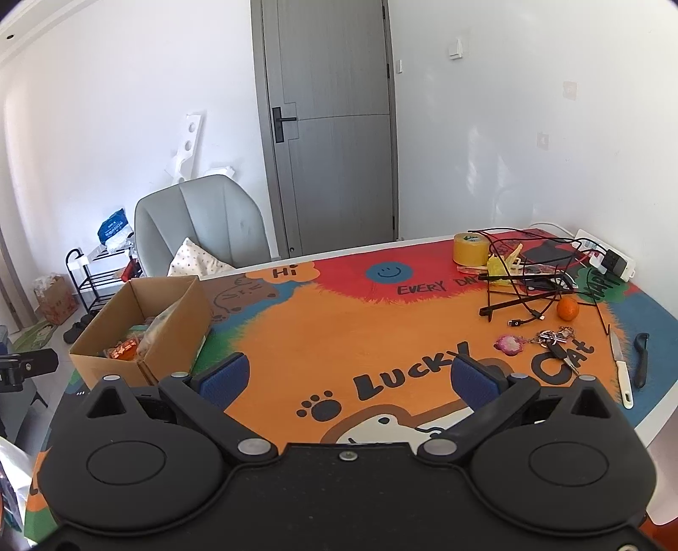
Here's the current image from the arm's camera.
1. The surface at column 188, row 187 — depth?
100.3cm.
2. Tell me if the cartoon-print table mat at column 381, row 321 is nearer to the camera than 40cm.
No.
3. Depth of the surface at column 418, row 260 from the viewer?
67.5cm.
4. If you stretched a string from the cartoon-print table mat at column 381, row 321 straight to the surface at column 362, row 64, how long would it be?
186.0cm.
